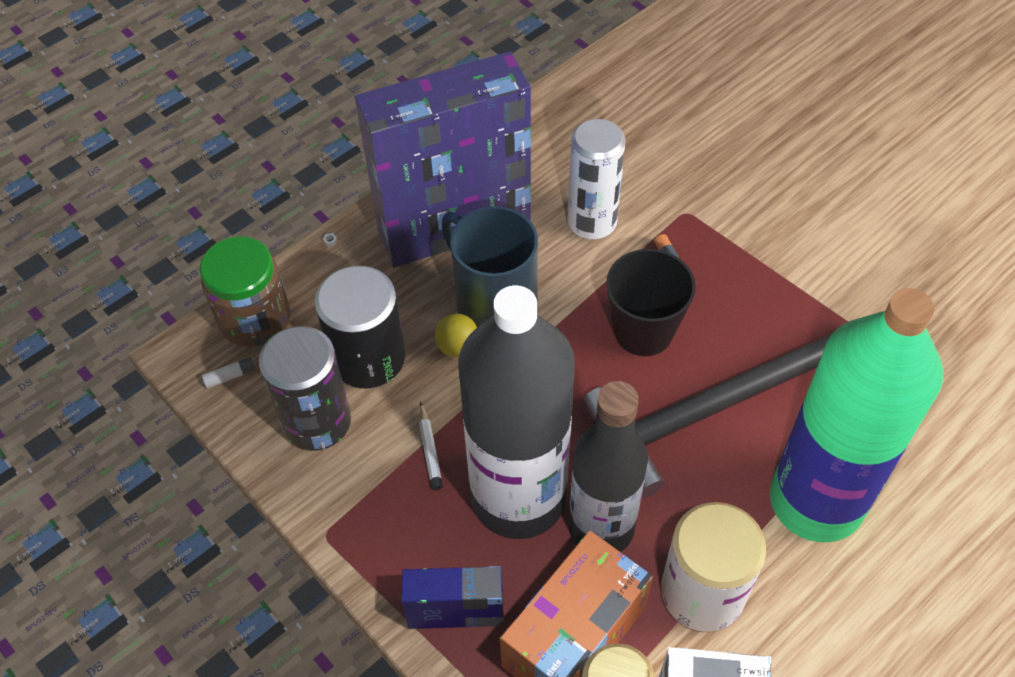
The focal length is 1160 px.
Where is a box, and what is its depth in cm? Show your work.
Position in the image: (446, 151)
Opposite edges: (370, 182), (530, 137)
Span in the image = √((530 − 370)² + (182 − 137)²) = 166 px
Actual span ≈ 16.1 cm
Depth = focal length × actual span ÷ span in the image = 1160 × 16.1 ÷ 166 = 112.5 cm
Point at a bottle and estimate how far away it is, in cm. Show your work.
Position in the image: (517, 416)
Opposite edges: (462, 412), (571, 412)
Span in the image = 571 − 462 = 109 px
Actual span ≈ 8.4 cm
Depth = focal length × actual span ÷ span in the image = 1160 × 8.4 ÷ 109 = 89.4 cm
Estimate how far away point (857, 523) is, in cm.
102.2
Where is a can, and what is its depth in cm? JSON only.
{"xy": [361, 325], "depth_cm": 104.3}
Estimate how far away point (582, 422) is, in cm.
110.9
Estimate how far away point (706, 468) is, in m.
1.080
